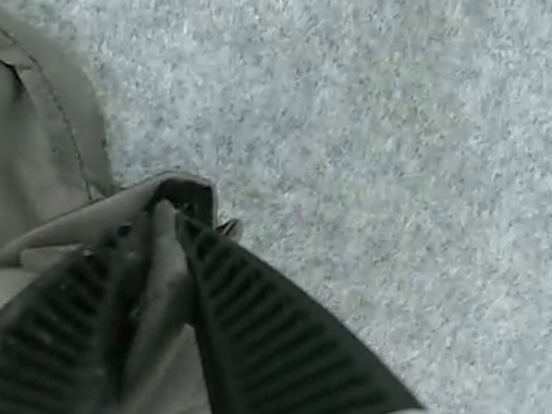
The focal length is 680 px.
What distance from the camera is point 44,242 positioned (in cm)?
15.1

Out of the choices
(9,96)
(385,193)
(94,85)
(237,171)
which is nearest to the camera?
(9,96)

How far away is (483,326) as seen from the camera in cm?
26.8

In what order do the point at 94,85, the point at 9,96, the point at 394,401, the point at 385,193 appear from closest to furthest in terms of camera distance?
the point at 394,401
the point at 9,96
the point at 94,85
the point at 385,193

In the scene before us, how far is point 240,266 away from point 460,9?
151 millimetres

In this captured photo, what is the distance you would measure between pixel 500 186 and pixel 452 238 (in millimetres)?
28

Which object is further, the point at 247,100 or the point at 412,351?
the point at 412,351

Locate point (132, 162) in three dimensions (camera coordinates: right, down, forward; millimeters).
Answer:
(-40, -12, 187)

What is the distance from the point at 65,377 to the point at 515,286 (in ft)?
0.699

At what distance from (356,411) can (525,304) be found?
204mm

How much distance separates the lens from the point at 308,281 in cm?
22.6

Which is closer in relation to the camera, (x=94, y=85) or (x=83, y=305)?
(x=83, y=305)

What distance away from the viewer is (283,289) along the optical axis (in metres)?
0.112

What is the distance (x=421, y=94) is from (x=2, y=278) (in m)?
0.146

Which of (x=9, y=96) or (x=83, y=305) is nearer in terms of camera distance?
(x=83, y=305)

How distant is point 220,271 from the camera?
11.8cm

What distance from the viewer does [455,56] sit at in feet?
0.765

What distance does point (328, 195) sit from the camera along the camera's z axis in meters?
0.221

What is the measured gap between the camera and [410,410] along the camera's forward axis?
89 mm

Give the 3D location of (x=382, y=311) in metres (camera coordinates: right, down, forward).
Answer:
(0.036, 0.036, 0.244)

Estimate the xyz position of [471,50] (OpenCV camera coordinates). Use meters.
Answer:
(0.067, -0.054, 0.236)

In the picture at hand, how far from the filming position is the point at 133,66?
18.1 centimetres

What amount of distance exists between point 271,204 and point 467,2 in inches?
3.78
